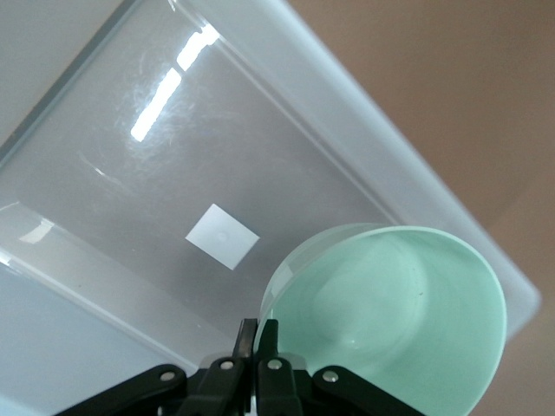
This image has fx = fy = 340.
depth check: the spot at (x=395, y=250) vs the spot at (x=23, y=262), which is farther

Between the spot at (x=395, y=250) and the spot at (x=23, y=262), the object deeper in the scene is the spot at (x=23, y=262).

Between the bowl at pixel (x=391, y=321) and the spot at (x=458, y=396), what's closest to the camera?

The bowl at pixel (x=391, y=321) and the spot at (x=458, y=396) differ in depth, and the closer of them is the spot at (x=458, y=396).

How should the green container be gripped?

Pinch its thin wall gently at the rim with one jaw inside and one outside, and keep it level.

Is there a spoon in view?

No, there isn't one.

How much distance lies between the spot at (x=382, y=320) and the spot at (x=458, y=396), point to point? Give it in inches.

The spot at (x=382, y=320) and the spot at (x=458, y=396) are 2.0 in apart.

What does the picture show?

A black gripper is at the edge of a pale green round container, above a translucent plastic bin with a small white square in it, on a brown surface.

